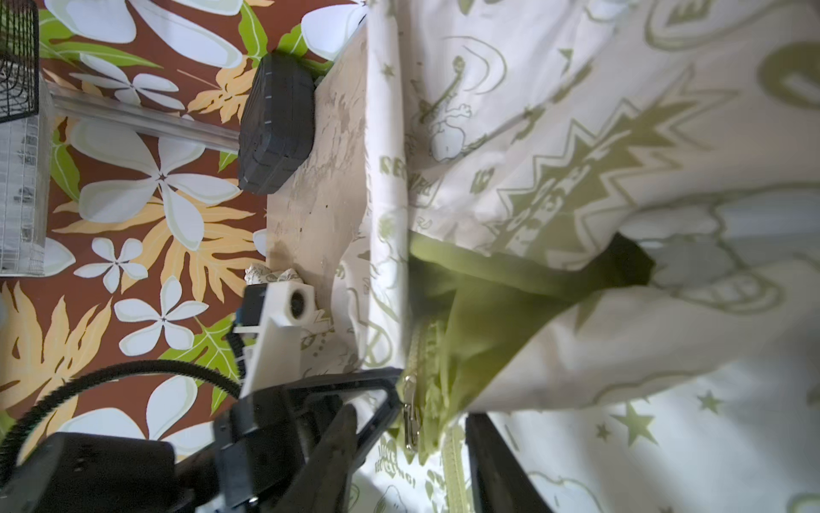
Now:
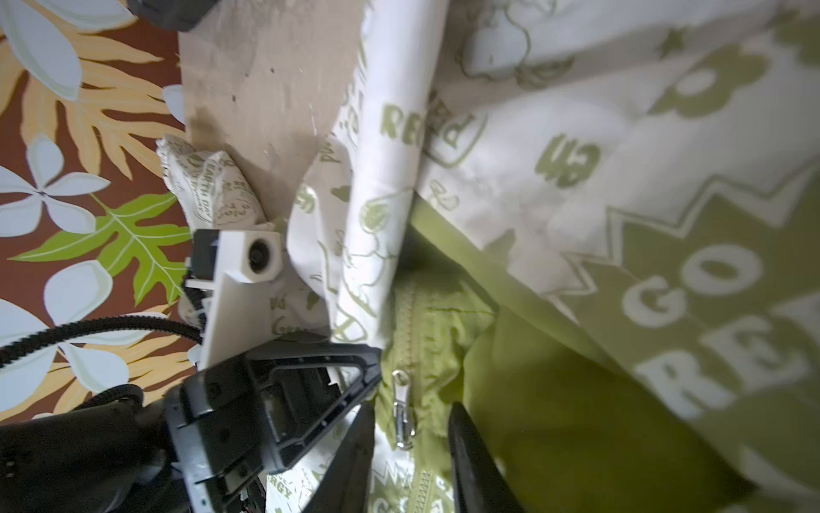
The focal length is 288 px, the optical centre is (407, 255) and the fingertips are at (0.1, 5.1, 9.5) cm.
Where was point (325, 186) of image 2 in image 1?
[354, 254]
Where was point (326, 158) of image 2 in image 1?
[356, 238]
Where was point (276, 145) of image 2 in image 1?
[328, 256]
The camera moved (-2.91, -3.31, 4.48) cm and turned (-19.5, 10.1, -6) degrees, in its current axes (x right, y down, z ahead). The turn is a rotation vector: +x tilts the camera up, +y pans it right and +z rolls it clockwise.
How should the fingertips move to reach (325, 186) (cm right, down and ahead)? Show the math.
In image 1: (354, 254)
Lens distortion: small, but non-square pixels can throw off triangulation
Depth: about 16.0 cm
Right of the camera: about -4.6 cm
Down from the camera: about -3.6 cm
From the fingertips = (right, down, depth) - fingertips = (-4.6, -3.6, 16.0) - (0.1, 5.1, 9.5) = (-4.7, -8.7, 6.5) cm
Between the fingers? no
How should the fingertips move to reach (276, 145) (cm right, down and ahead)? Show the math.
In image 1: (328, 256)
Lens distortion: small
Without the rotation = (328, 256) rotated by (19.5, -10.1, 6) degrees = (268, 138)
Parallax in x = 268 - 276 = -8 px, too small to triangulate
Depth: about 27.8 cm
Right of the camera: about -12.8 cm
Down from the camera: about -10.0 cm
From the fingertips = (right, down, depth) - fingertips = (-12.8, -10.0, 27.8) - (0.1, 5.1, 9.5) = (-12.9, -15.1, 18.3) cm
Between the fingers? no
